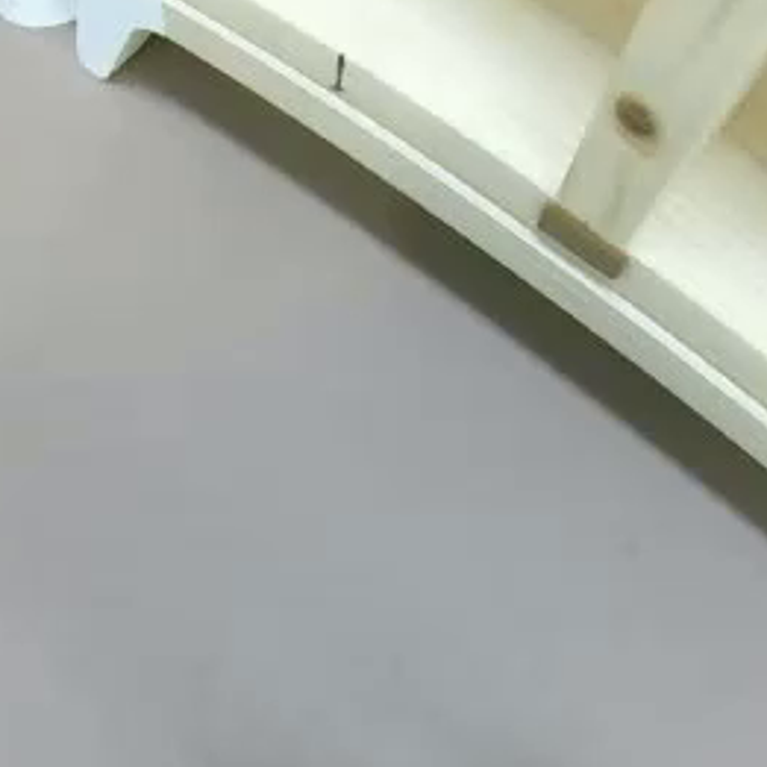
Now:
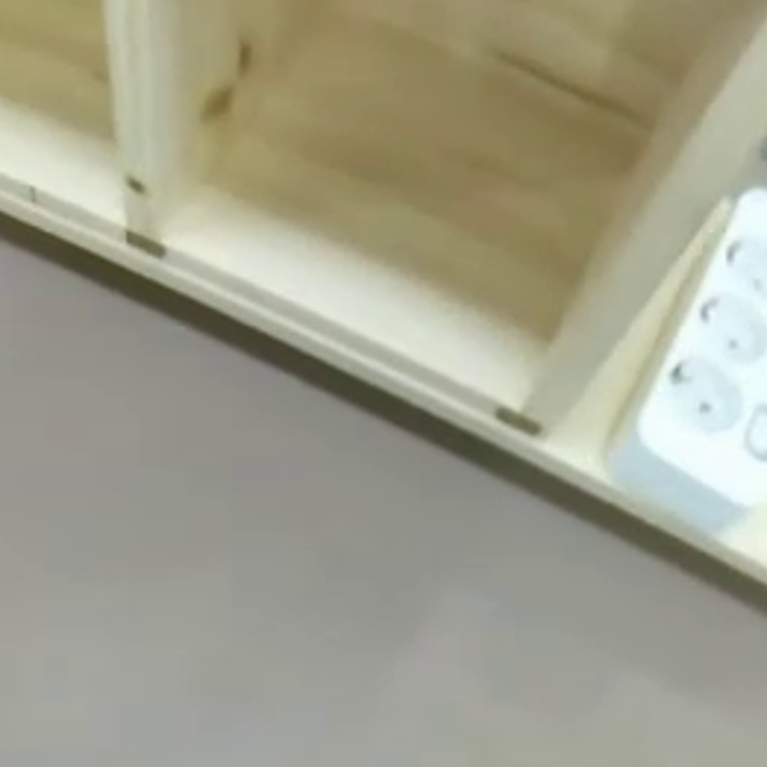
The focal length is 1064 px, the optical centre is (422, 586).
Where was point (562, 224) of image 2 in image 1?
out of view
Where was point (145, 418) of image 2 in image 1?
[486, 576]
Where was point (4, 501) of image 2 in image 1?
[180, 700]
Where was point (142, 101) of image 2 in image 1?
out of view
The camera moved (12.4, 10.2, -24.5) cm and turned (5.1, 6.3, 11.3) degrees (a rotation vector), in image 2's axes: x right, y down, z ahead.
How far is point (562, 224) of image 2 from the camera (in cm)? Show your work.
Match in image 1: out of view, so can't triangulate
Depth by eye ~ 49.7 cm
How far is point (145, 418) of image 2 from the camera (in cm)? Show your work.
Match in image 1: (486, 576)
Lens distortion: too large to triangulate
Depth by eye ~ 50.6 cm
